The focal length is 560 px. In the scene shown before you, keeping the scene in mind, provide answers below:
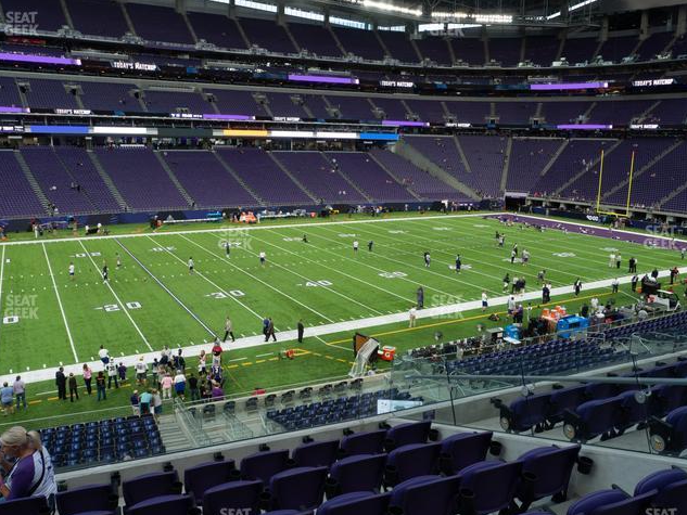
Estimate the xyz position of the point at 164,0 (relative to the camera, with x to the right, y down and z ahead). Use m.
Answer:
(-23.18, -33.29, 72.57)

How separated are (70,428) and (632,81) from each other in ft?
243

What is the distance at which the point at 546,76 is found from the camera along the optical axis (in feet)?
262

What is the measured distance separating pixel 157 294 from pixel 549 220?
42679 mm

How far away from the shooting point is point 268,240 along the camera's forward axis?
143 ft

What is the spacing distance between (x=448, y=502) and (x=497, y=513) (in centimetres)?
92

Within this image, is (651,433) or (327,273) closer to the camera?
(651,433)

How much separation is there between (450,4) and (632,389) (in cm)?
8184

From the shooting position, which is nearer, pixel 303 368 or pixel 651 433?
pixel 651 433

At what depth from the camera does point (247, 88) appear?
7245 centimetres

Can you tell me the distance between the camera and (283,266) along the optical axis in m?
35.1

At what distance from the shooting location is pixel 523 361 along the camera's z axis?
11548 mm

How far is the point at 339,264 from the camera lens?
35.9m

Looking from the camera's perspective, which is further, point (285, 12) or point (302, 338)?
point (285, 12)

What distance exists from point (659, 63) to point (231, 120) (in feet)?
168

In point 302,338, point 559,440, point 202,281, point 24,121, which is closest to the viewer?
point 559,440

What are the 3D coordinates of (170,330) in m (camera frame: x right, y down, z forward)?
(-7.35, 3.10, 23.88)

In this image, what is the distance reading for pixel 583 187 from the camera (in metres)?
62.5

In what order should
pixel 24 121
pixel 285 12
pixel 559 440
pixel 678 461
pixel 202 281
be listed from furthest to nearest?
pixel 285 12 > pixel 24 121 > pixel 202 281 > pixel 559 440 > pixel 678 461

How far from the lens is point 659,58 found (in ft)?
217

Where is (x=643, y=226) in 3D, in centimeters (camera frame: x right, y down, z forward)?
(2784, -292, 5212)

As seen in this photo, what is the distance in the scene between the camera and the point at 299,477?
5267 millimetres

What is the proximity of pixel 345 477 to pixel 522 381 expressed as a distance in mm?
4156
